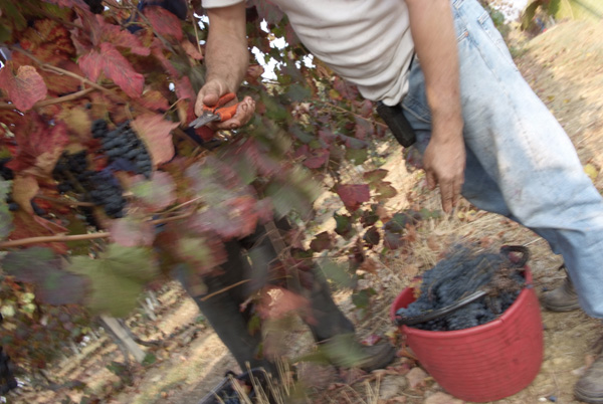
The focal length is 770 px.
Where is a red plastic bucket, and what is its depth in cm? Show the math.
Position in the image: (482, 350)
Endpoints: (416, 356), (543, 344)
Size in the image = √((543 - 416)² + (356 - 344)²) = 128 px
Physical size ≈ 42.9 cm
Depth = focal length · physical size / size in the image = 770 · 42.9 / 128 = 258.1 cm
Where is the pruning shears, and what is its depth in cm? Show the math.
Position in the image: (216, 112)
Endpoints: (189, 127), (235, 97)
Size in the image = √((235 - 189)² + (127 - 97)²) = 55 px
Physical size ≈ 15.4 cm
Depth = focal length · physical size / size in the image = 770 · 15.4 / 55 = 215.6 cm
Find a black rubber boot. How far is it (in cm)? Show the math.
Position in the image: (357, 353)
Endpoints: (319, 348), (394, 357)
Size in the image = √((394 - 319)² + (357 - 348)²) = 76 px
Physical size ≈ 21.0 cm
Depth = focal length · physical size / size in the image = 770 · 21.0 / 76 = 212.8 cm
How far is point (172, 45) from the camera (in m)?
2.427
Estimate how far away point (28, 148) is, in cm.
196.0
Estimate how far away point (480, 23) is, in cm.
237.4
